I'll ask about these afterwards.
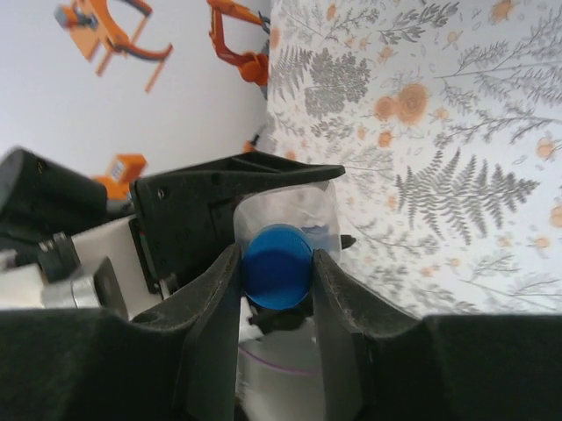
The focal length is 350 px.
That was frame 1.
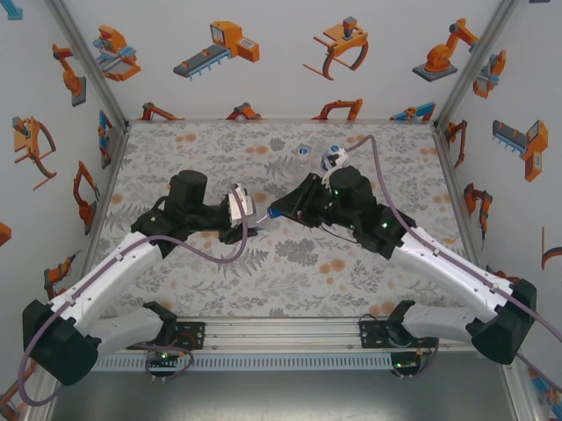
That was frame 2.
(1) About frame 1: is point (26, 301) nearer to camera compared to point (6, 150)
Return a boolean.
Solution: true
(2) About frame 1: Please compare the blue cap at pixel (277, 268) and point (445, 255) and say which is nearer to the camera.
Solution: blue cap at pixel (277, 268)
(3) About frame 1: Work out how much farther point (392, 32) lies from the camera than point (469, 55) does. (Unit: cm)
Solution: 7.9
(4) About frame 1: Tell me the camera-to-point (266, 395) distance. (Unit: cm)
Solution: 86.3
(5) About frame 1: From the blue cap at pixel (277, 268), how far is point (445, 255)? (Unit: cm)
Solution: 30.9
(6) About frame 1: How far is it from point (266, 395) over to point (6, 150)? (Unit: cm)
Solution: 76.2
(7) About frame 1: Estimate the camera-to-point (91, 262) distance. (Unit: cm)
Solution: 17.3
